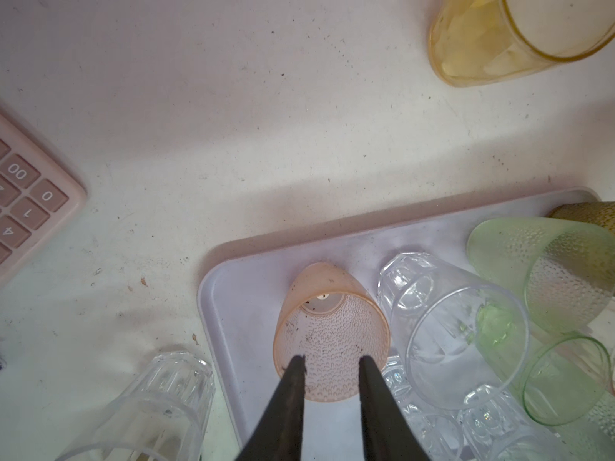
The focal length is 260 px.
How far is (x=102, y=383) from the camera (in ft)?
0.815

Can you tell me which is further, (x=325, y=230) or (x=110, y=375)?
(x=110, y=375)

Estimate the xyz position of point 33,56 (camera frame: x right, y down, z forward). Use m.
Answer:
(-0.184, -0.111, 0.192)

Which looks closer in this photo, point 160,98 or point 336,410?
point 160,98

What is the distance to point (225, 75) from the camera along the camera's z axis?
19.6cm

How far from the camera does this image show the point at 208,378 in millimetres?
244

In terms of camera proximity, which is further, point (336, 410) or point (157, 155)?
point (336, 410)

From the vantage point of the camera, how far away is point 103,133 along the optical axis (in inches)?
8.00

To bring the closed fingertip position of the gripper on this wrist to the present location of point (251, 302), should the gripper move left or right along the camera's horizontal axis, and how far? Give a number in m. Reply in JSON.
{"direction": "left", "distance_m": 0.056}

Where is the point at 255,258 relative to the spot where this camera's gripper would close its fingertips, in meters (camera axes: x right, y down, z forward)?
(-0.051, -0.028, 0.128)

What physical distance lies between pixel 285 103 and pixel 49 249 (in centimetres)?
21.2

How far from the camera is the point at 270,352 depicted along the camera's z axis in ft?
0.808

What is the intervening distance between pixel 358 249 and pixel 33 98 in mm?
258

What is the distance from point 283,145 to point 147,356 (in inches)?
8.35

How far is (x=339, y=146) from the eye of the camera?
8.21 inches

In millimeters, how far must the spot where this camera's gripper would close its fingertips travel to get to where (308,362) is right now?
87

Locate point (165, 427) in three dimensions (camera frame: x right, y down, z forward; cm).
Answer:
(-9.3, 12.3, 18.3)

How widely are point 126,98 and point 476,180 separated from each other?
28.8 cm

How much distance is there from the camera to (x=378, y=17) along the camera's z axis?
0.622 ft

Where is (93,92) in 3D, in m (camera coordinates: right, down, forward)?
(-0.151, -0.092, 0.197)

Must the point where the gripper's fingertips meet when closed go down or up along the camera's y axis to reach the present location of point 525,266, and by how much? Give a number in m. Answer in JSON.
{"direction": "up", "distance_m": 0.028}

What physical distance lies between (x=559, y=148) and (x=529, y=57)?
0.148 metres

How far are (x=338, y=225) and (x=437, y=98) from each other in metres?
0.128

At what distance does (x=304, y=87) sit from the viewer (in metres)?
0.199

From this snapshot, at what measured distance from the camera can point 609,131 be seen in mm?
214
